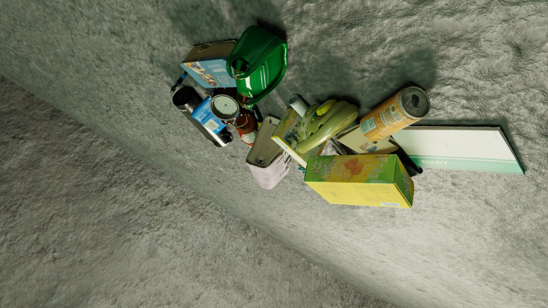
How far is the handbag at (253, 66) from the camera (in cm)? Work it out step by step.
Edges: (280, 37), (240, 105)
True size across the line of sight ≈ 14.2 cm
Apparent size = √((280 - 240)² + (105 - 37)²) = 79 px
Focal length ≈ 390 px
Depth = focal length · true size / apparent size = 390 · 14.2 / 79 = 70.1 cm
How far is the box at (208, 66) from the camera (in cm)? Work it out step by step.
Edges: (180, 64), (236, 40)
True size across the line of sight ≈ 13.0 cm
Apparent size = √((236 - 180)² + (64 - 40)²) = 61 px
Depth = focal length · true size / apparent size = 390 · 13.0 / 61 = 83.1 cm
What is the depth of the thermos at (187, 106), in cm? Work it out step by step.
Edges: (178, 89), (225, 145)
True size across the line of sight ≈ 22.0 cm
Apparent size = √((225 - 178)² + (145 - 89)²) = 73 px
Depth = focal length · true size / apparent size = 390 · 22.0 / 73 = 117.5 cm
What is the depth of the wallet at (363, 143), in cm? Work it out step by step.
Edges: (340, 132), (394, 151)
True size across the line of sight ≈ 11.9 cm
Apparent size = √((394 - 340)² + (151 - 132)²) = 57 px
Depth = focal length · true size / apparent size = 390 · 11.9 / 57 = 81.4 cm
